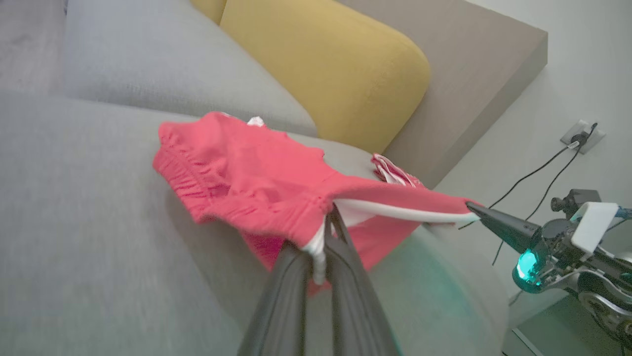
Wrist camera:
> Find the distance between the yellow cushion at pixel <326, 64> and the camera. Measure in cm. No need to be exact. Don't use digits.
Seventy-nine centimetres.
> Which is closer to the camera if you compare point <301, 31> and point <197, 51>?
Point <197, 51>.
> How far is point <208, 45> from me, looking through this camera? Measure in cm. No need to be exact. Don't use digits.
Sixty-eight centimetres.
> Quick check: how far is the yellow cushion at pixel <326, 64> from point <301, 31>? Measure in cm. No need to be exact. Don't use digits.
Twenty centimetres.
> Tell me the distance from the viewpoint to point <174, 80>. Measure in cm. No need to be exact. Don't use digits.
Forty-six centimetres.
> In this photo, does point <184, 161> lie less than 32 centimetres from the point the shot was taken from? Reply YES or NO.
YES.
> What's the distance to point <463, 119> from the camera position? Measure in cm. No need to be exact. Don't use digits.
Seventy-nine centimetres.
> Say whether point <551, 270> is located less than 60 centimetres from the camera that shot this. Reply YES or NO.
YES.
